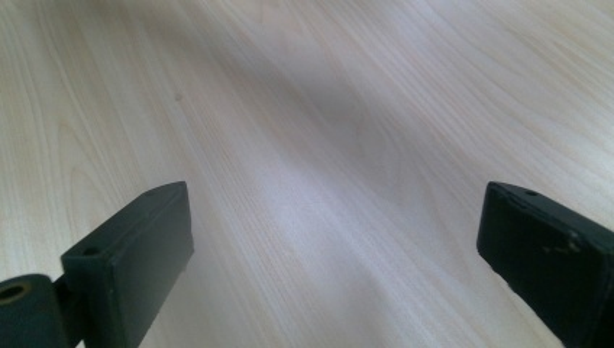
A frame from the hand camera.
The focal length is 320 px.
Q: distance between the spot at (581,76) and the spot at (129,222)? Measure in mm.
=> 300
Along the viewing direction, how far away is the spot at (125,221)? Measure in mm.
=> 72
Looking at this photo, what's the depth of the spot at (129,222)? Measure in mm.
=> 71
